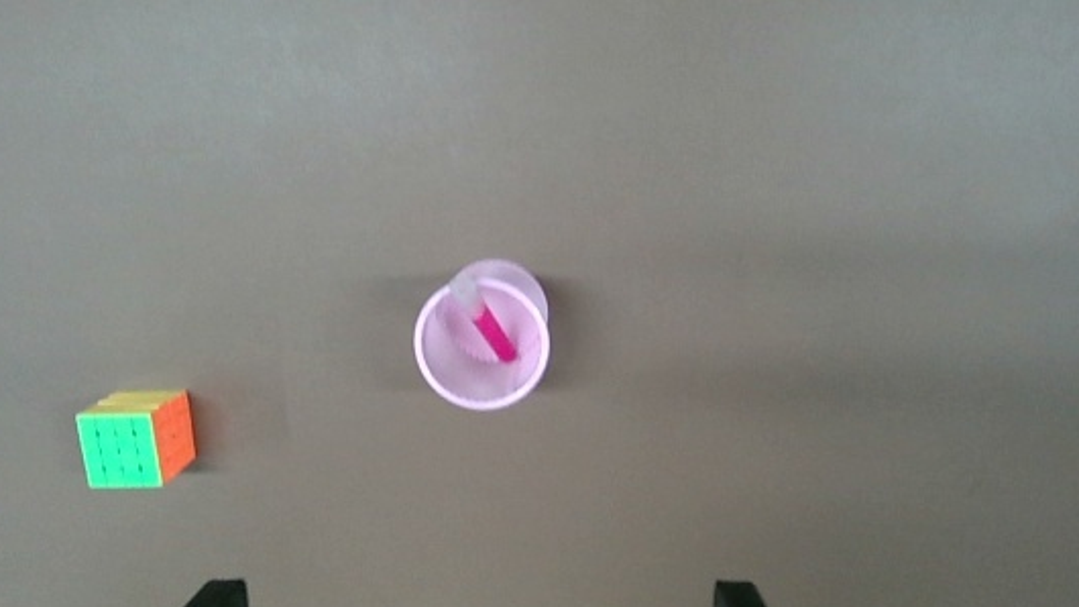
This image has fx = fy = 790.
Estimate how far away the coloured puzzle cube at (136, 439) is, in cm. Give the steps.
Physical size ≈ 7.7 cm
Endpoints: (136, 392), (136, 487)
Apparent size = 487 - 392 = 95 px
Depth = focal length × physical size / apparent size = 790 × 7.7 / 95 = 64.0 cm
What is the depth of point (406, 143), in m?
0.595
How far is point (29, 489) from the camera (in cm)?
67.6
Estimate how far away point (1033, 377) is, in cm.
61.1
